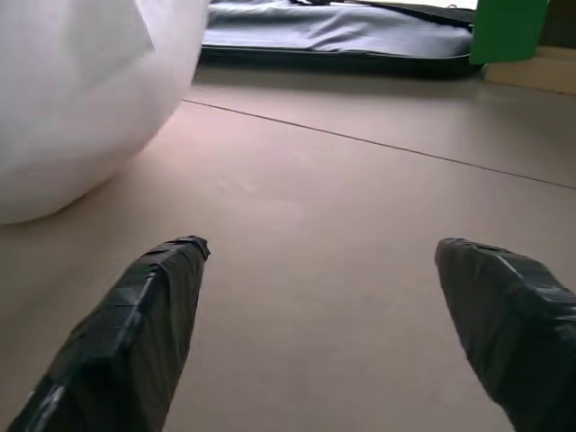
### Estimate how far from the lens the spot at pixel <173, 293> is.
Around 3 inches.

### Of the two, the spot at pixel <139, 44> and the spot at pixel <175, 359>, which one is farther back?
The spot at pixel <139, 44> is deeper.

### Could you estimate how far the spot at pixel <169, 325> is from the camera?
It's 3 inches away.

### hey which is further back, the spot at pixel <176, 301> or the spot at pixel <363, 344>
The spot at pixel <363, 344> is the farther one.

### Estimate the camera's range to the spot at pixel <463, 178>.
Approximately 9 inches.

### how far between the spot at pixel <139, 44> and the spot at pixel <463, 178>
The distance is about 8 inches.

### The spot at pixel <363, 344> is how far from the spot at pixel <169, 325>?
Straight line: 4 inches.

